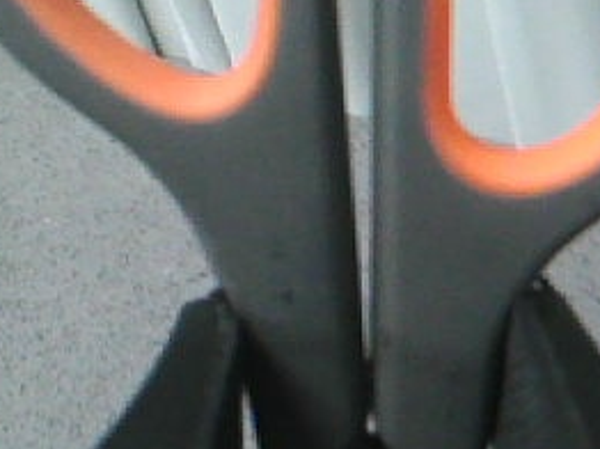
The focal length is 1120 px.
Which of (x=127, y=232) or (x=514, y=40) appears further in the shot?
(x=127, y=232)

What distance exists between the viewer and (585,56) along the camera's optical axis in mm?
463

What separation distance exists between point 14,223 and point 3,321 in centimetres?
7.2

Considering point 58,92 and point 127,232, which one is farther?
point 127,232

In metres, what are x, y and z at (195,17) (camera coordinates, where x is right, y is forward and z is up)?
(-0.060, 0.636, 0.118)

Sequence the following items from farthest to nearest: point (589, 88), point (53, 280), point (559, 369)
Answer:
point (53, 280)
point (589, 88)
point (559, 369)

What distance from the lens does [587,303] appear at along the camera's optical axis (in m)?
0.45

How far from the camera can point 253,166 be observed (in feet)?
0.34

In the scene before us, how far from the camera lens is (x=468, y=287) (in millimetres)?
108

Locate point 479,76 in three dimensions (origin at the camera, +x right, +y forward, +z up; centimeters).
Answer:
(8.5, 52.3, 6.9)

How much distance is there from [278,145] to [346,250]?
0.51 inches

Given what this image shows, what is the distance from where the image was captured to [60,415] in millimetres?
483

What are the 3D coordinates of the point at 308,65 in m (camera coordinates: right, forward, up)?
(0.001, 0.102, 0.014)

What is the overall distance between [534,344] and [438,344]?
0.01 meters

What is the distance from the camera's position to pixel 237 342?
0.342 feet

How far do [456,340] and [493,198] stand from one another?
15mm

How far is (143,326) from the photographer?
0.51 metres

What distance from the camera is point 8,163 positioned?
636 millimetres

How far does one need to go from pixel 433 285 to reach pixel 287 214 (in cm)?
1.6

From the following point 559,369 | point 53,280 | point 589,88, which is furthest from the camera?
point 53,280

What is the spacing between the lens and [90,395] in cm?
48.7

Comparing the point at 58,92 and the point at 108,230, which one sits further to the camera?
the point at 108,230
